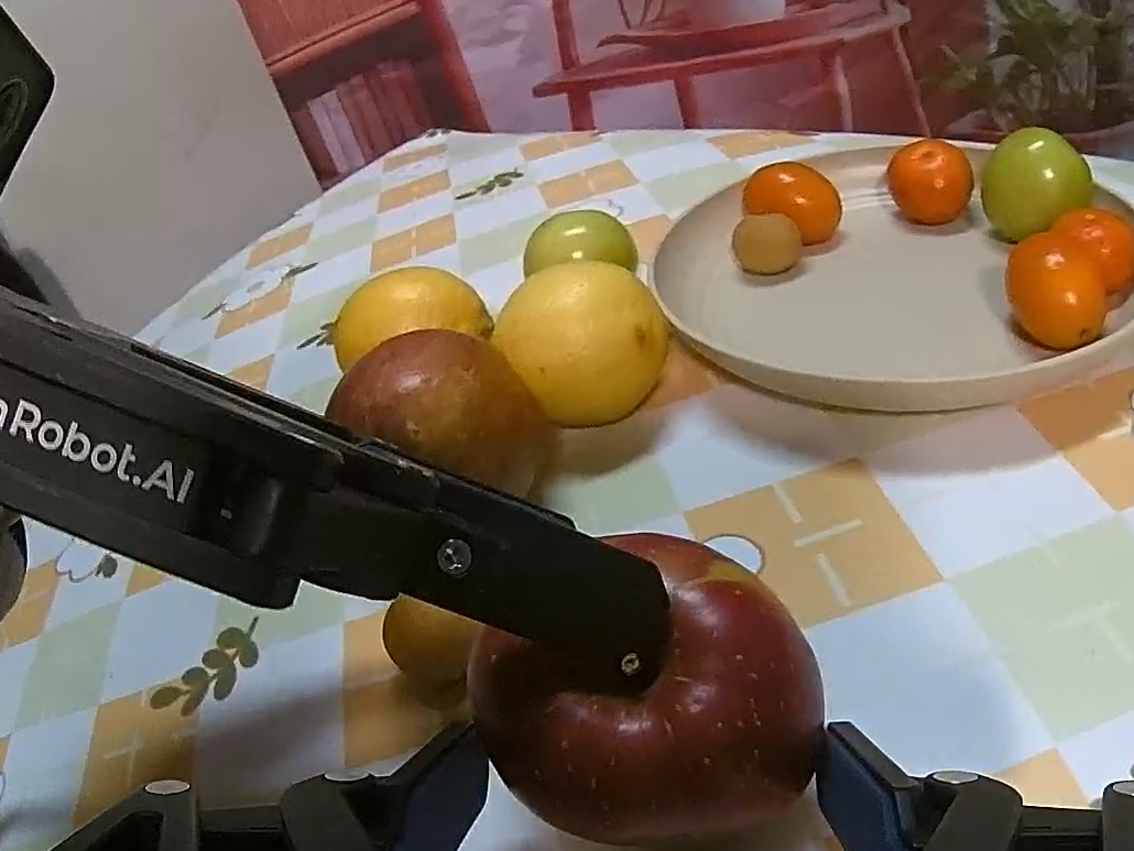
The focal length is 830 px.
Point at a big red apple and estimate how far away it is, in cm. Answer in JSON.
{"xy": [718, 745], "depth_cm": 12.1}
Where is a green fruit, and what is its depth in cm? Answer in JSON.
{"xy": [1035, 178], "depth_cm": 27.6}
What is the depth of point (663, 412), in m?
0.283
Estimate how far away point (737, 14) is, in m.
0.807
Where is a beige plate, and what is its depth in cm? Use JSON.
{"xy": [895, 318], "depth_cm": 28.5}
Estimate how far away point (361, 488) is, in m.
0.100
